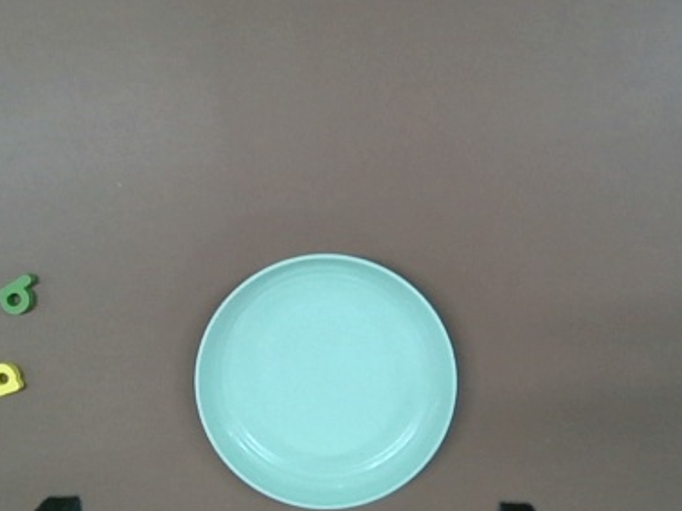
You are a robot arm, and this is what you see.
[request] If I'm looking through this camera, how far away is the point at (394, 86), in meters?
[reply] 0.534 meters
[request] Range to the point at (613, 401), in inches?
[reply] 21.8 inches
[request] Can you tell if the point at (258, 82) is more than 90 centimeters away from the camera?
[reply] no
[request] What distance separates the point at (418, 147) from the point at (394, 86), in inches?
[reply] 2.0 inches
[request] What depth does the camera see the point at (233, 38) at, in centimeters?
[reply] 53.3 centimeters
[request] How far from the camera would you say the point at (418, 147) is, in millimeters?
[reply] 538 millimeters
